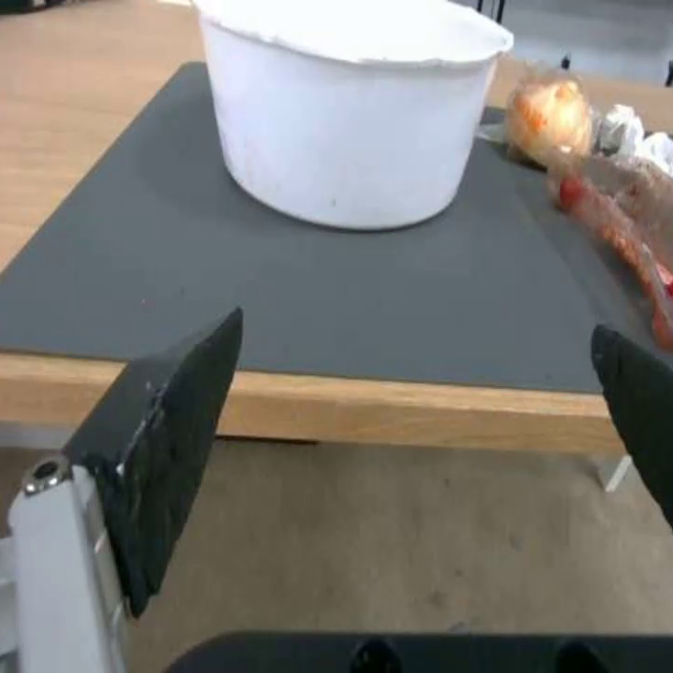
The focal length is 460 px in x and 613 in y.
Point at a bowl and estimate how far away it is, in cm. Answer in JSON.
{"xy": [348, 112], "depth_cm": 27.2}
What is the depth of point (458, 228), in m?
0.348
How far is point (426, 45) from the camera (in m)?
0.404
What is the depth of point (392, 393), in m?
0.232
